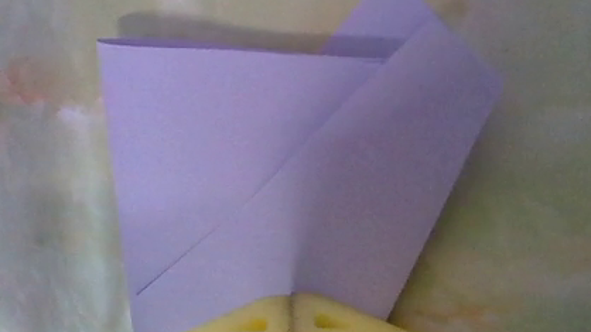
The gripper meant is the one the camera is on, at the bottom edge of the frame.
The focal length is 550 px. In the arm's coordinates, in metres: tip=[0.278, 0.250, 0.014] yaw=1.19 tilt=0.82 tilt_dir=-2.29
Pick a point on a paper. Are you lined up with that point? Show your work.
Paper: pixel (279, 174)
Going straight down, the gripper lands at: (305, 312)
Offset right in the picture ~ -0.003 m
Offset up in the picture ~ 0.025 m
Picture right, in the arm's axes = (cos(yaw), sin(yaw)) = (cos(1.19), sin(1.19)) = (0.372, 0.928)
Picture up, in the arm's axes = (-sin(yaw), cos(yaw)) = (-0.928, 0.372)
Move = offset right * picture right + offset up * picture up = -0.003 * (0.372, 0.928) + 0.025 * (-0.928, 0.372) = (-0.024, 0.007) m
New position = tip + move = (0.278, 0.250) + (-0.024, 0.007) = (0.254, 0.257) m
Length of the move = sqrt((-0.024)**2 + 0.007**2) = 0.025 m
Lined up (within 0.02 m)? 0.025 >= 0.02, so no
